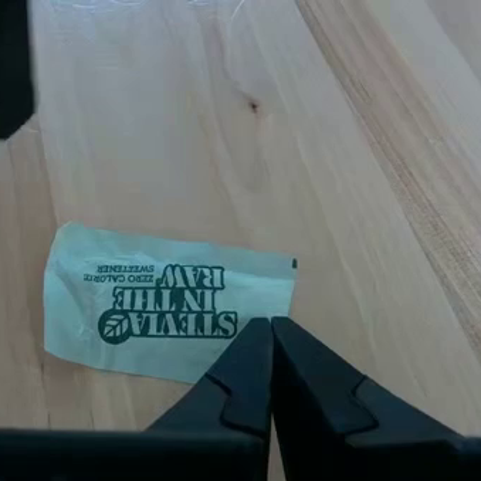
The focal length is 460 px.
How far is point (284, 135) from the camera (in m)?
0.138
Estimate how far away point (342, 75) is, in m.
0.148
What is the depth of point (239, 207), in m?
0.127
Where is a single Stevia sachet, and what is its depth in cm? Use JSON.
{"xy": [159, 301], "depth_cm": 11.3}
